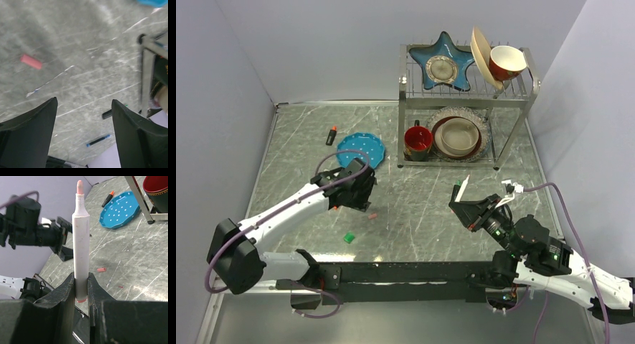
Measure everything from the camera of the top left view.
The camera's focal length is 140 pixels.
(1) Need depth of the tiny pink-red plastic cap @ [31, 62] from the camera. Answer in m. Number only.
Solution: 0.212
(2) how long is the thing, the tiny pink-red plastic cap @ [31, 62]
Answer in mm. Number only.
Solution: 35
